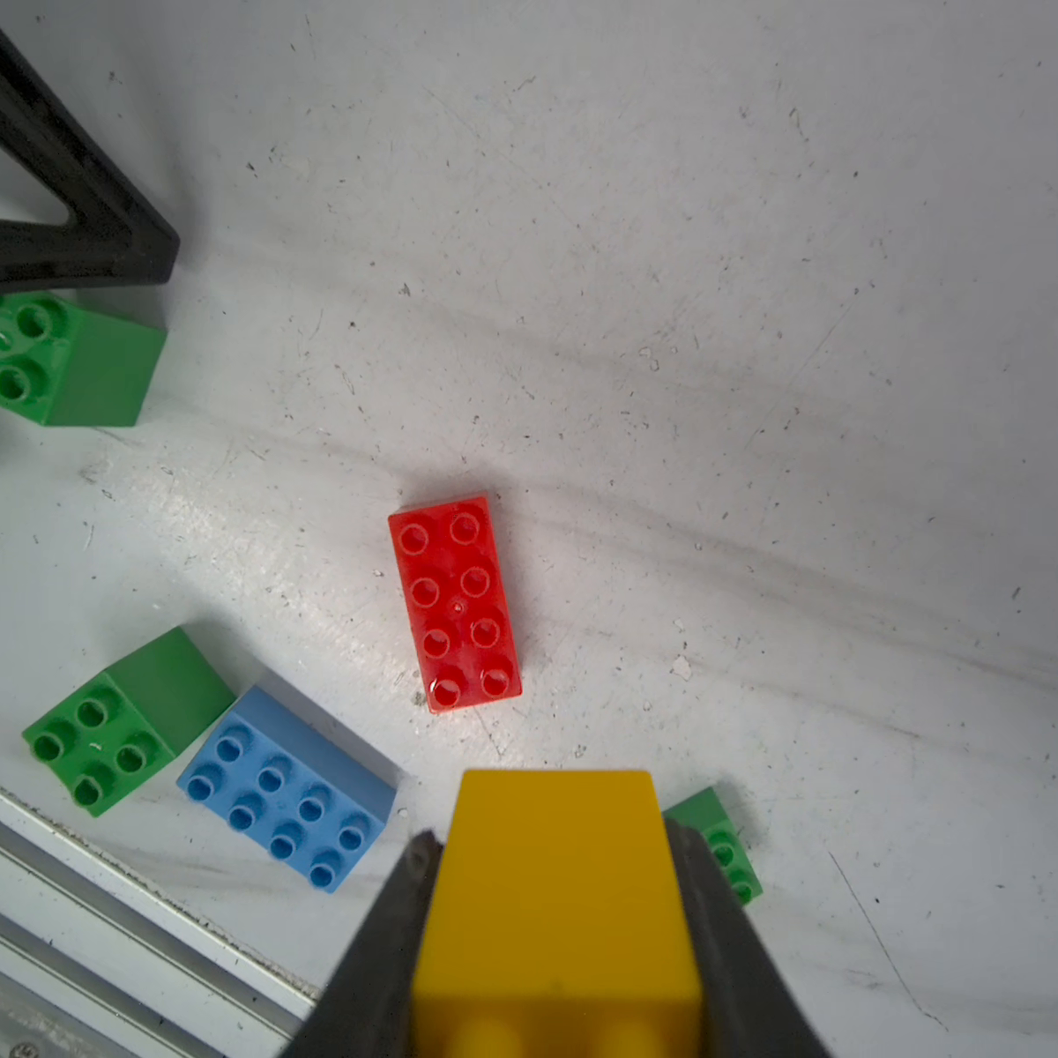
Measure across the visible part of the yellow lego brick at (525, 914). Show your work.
Actual size ≈ 3.1 cm
Edges: (429, 914), (682, 914)
Size in the image = 682 - 429 = 253 px
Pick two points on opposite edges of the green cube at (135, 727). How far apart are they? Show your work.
Actual size ≈ 3.1 cm
Edges: (96, 676), (164, 765)
Size in the image = √((164 - 96)² + (765 - 676)²) = 112 px
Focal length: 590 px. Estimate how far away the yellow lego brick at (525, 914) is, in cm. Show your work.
Distance from the camera = focal length · actual size / size in the image = 590 · 3.1 / 253 = 7.2 cm
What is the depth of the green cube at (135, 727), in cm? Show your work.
Distance from the camera = focal length · actual size / size in the image = 590 · 3.1 / 112 = 16.3 cm
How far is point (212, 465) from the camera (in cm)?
19.9
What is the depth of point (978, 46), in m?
0.20
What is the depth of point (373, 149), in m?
0.19
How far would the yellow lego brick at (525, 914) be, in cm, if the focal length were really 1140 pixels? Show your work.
Distance from the camera = focal length · actual size / size in the image = 1140 · 3.1 / 253 = 14.0 cm
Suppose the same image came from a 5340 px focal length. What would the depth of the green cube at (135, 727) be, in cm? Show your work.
Distance from the camera = focal length · actual size / size in the image = 5340 · 3.1 / 112 = 147.8 cm
